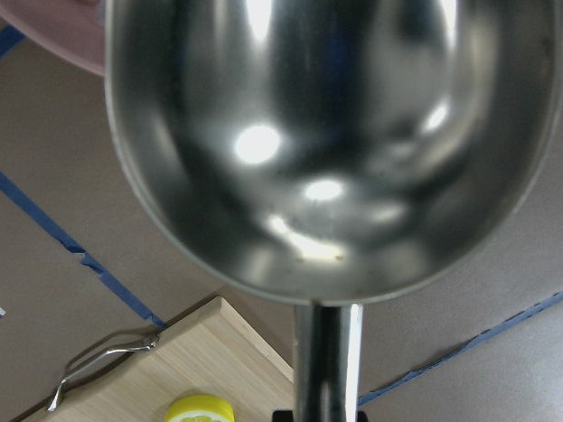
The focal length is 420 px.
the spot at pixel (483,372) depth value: 0.394 m
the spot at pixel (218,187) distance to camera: 0.121 m
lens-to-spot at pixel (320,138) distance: 0.124 m
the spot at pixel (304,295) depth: 0.106 m
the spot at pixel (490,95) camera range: 0.119 m
